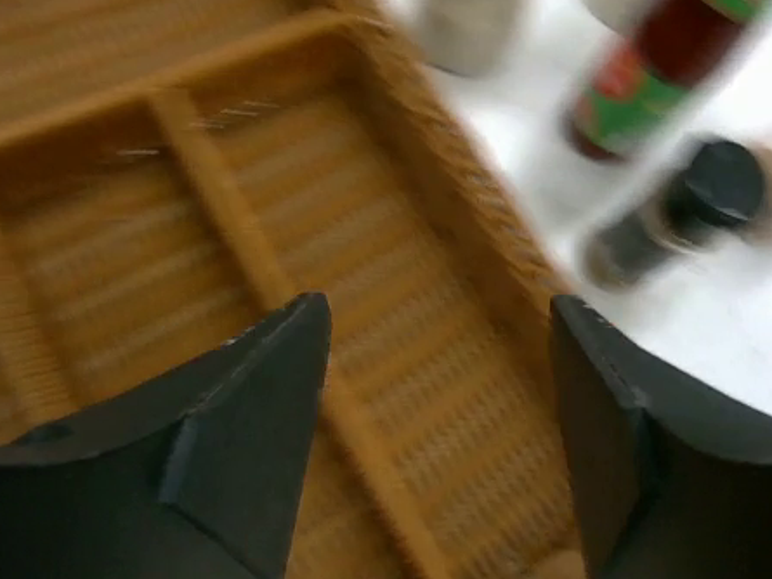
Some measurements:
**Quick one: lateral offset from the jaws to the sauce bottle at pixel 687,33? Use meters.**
0.102 meters right

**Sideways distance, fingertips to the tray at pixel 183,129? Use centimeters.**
10.7 centimeters left

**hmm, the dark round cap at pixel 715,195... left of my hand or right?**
right

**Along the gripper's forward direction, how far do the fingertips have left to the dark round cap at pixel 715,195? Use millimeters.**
99 millimeters

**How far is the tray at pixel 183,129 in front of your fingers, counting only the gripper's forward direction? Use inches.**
4.9 inches

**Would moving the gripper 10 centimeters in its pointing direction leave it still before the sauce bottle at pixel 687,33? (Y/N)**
Y

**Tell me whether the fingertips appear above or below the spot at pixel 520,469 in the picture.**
above

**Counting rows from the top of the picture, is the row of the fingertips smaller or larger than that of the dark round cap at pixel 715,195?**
larger

